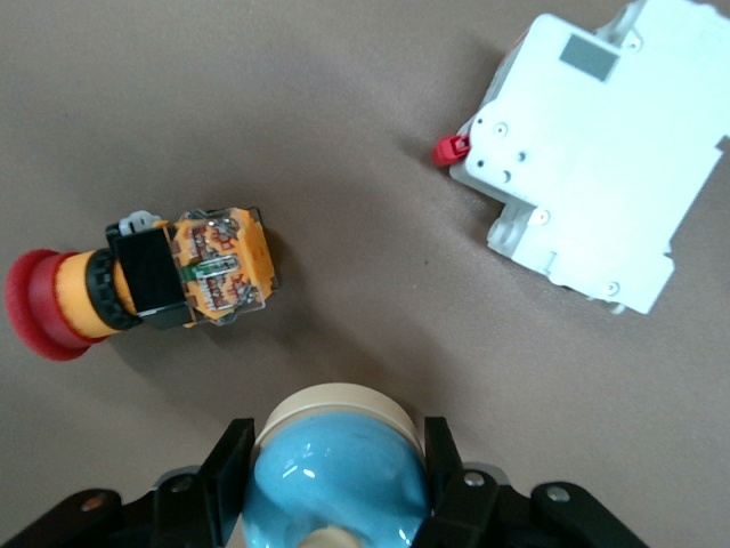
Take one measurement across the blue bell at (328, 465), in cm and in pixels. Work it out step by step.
Real size: about 5.3 cm
Edges: (252, 465), (424, 465)
Size in pixels = 424 - 252 = 172 px
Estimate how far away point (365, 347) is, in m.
0.17
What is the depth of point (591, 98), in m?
0.11
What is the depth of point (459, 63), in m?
0.15
